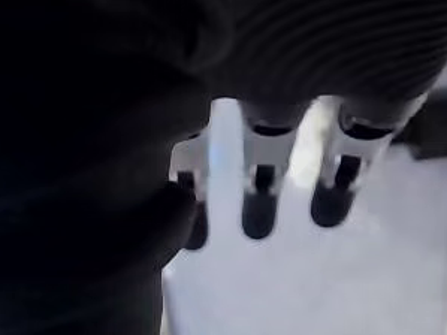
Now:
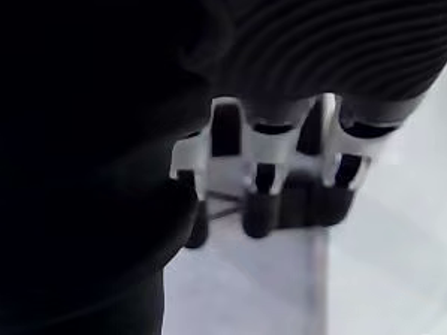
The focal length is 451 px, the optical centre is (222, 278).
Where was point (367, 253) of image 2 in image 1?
out of view
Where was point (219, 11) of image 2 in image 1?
on the gripper
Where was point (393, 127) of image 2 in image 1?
on the gripper
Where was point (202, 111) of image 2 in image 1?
on the gripper
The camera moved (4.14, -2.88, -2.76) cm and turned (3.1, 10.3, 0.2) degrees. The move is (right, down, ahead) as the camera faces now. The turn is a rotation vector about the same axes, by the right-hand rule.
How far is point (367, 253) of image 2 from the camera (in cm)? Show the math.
Same point in image 1: out of view, so can't triangulate
Depth by eye ≈ 35.1 cm
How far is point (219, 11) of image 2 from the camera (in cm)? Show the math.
Same point in image 1: it moves with the camera, so can't triangulate
Depth by eye ≈ 5.5 cm
